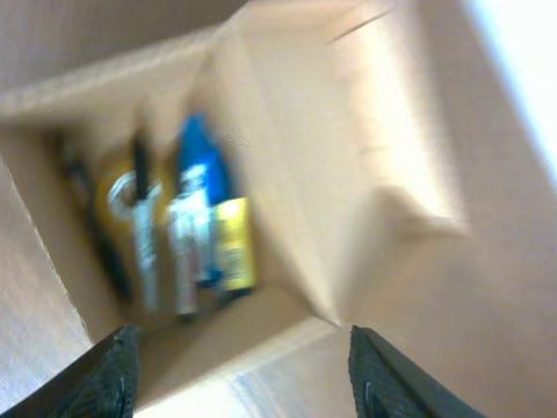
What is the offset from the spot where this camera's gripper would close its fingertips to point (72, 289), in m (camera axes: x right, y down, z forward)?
(-0.109, 0.011, 0.110)

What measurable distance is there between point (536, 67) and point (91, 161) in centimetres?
42.4

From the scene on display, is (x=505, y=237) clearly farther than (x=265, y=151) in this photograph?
Yes

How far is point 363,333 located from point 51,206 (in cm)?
22.2

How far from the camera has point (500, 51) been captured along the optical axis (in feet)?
1.29

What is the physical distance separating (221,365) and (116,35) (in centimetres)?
25.4

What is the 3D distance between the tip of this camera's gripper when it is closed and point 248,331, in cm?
17.7

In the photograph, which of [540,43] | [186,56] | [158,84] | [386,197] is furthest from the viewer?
[540,43]

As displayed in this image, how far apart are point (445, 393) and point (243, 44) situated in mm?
206

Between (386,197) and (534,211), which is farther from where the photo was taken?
(534,211)

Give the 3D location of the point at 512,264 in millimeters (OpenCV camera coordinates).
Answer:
(252, 60, 428)

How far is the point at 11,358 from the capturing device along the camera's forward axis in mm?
280

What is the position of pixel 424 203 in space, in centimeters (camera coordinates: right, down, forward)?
(11.9, -0.4, 32.0)

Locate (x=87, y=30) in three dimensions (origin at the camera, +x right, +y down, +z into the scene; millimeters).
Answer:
(-146, -137, 275)

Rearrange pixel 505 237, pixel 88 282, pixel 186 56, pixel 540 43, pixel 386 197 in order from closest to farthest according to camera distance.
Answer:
pixel 186 56
pixel 88 282
pixel 386 197
pixel 540 43
pixel 505 237

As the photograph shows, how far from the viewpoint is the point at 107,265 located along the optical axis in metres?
0.29

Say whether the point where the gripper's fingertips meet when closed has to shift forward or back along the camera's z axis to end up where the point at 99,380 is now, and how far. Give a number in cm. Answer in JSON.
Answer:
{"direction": "back", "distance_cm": 2.7}

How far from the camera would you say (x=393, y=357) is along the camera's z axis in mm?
77

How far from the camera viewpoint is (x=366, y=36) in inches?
11.60

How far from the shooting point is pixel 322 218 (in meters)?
0.26

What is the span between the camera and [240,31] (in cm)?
21.8

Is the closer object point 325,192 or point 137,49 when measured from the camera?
point 325,192

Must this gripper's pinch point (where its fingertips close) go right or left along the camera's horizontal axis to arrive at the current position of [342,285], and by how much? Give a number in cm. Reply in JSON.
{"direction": "right", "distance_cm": 5.2}

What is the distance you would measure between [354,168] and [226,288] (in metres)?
0.14

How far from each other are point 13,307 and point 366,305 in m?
0.31

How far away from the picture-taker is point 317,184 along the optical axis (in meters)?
0.26

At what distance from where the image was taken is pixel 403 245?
0.38 metres
